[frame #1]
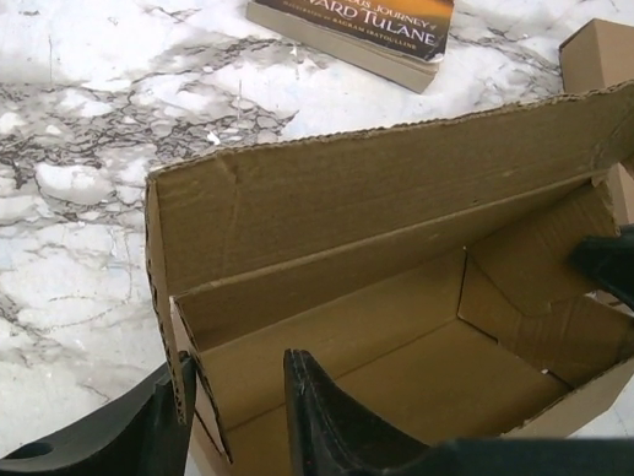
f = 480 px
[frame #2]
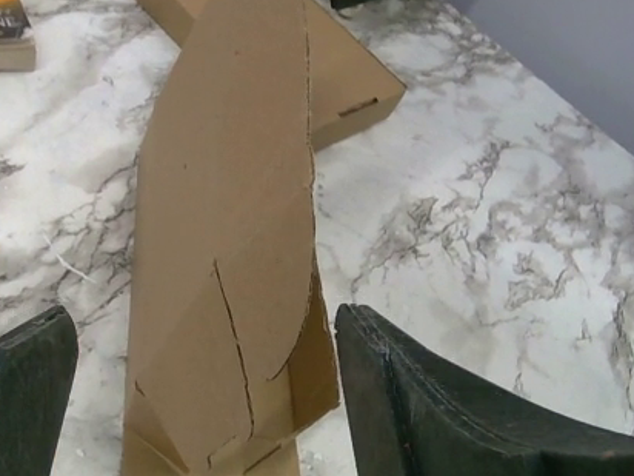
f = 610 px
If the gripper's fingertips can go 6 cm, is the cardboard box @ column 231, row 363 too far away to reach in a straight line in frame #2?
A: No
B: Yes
A
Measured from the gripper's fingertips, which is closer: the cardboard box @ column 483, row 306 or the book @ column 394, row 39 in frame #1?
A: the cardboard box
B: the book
A
